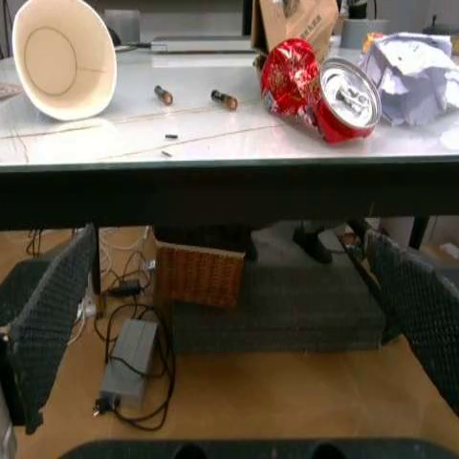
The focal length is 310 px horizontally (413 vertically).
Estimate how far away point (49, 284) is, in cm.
8.3
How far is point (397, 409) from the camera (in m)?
0.969
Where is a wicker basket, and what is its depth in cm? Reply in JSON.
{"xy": [193, 274], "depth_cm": 106.2}
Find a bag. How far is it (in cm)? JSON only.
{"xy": [304, 21], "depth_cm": 44.9}
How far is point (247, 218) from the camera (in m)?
0.245
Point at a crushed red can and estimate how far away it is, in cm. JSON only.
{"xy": [334, 98], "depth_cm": 23.8}
